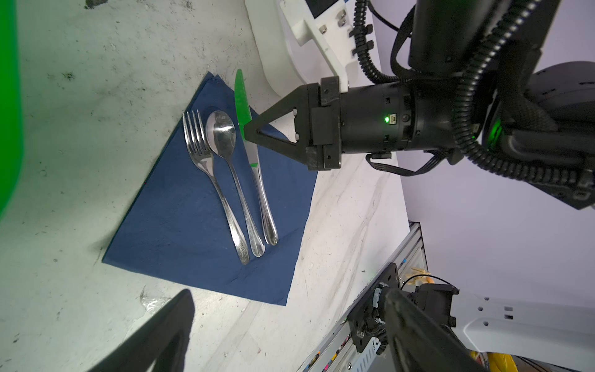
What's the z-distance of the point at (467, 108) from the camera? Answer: I'd estimate 5 inches.
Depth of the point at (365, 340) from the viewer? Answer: About 15 inches.
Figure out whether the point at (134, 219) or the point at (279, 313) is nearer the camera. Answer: The point at (134, 219) is closer.
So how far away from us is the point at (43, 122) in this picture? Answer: It's 6 inches away.
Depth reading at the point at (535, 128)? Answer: Around 5 inches.
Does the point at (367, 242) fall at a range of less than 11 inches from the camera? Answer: No
